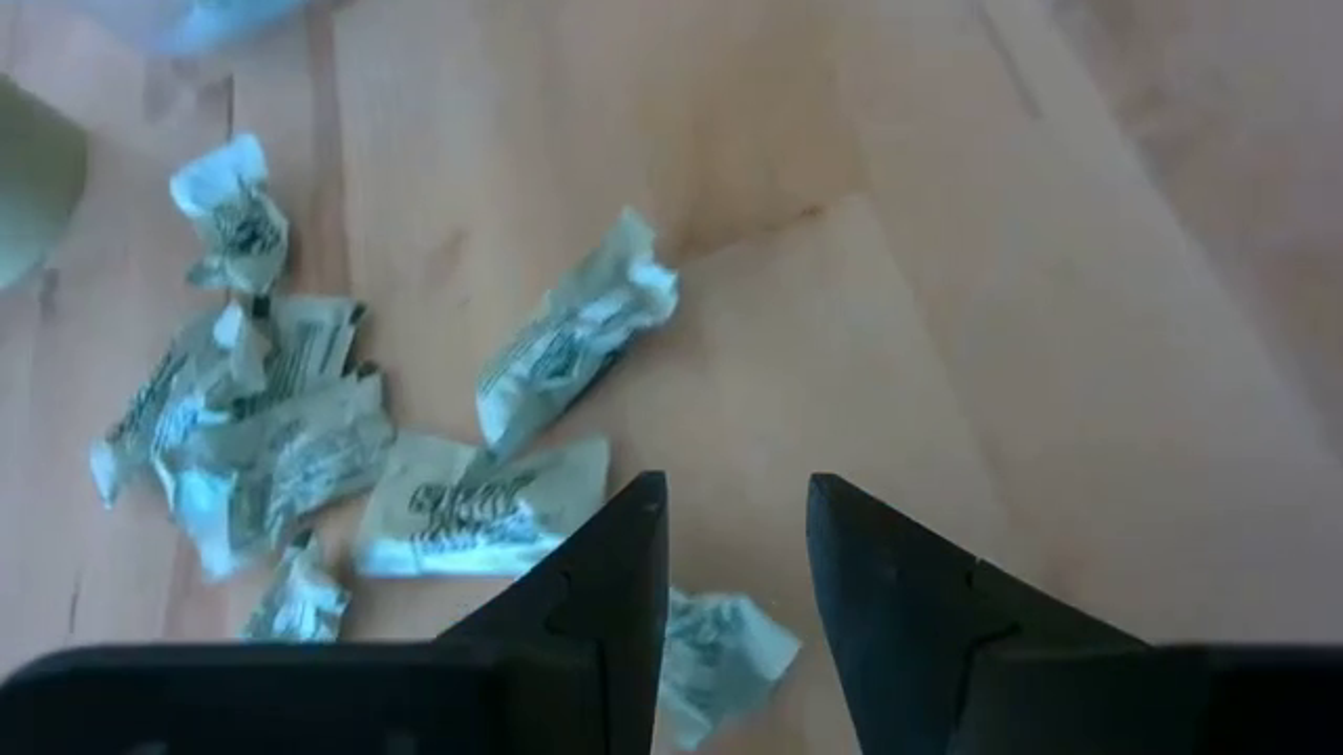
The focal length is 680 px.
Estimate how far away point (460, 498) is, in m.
0.14
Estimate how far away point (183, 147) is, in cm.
22.9
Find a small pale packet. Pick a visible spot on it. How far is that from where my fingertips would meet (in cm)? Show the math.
Where the fingertips would meet: at (740, 502), depth ≈ 11.0 cm
Small pale packet: at (613, 296), depth ≈ 13.9 cm
Forward = object depth - fingertip depth = 13.9 - 11.0 = 2.9 cm
Right of the fingertips ≈ -2.3 cm
Down from the fingertips ≈ -3.7 cm
Straight-line distance = sqrt(forward^2 + right^2 + down^2) = sqrt(2.9^2 + (-2.3)^2 + (-3.7)^2) = 5.2 cm
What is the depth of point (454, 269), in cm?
17.2
